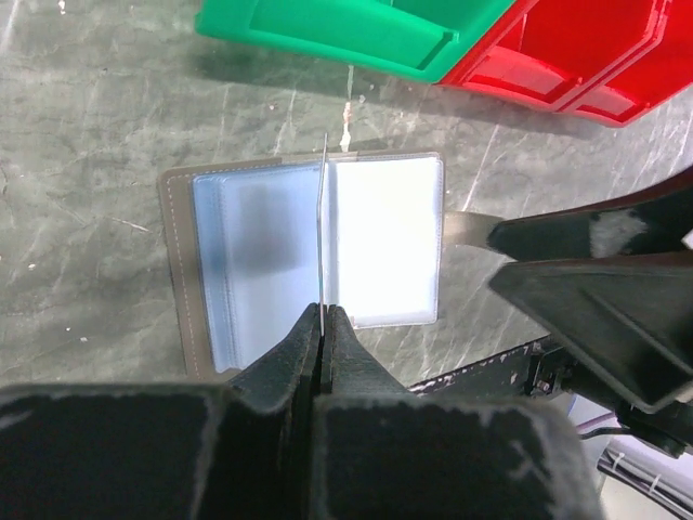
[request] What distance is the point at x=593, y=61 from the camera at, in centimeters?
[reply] ~25.4 cm
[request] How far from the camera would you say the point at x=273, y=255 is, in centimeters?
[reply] ~20.2 cm
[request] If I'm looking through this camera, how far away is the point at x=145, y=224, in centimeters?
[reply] ~17.6 cm
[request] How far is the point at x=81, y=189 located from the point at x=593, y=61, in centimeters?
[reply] ~28.4 cm
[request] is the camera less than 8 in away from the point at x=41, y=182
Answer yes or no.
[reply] yes
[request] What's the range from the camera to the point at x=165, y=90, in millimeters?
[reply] ~167 mm
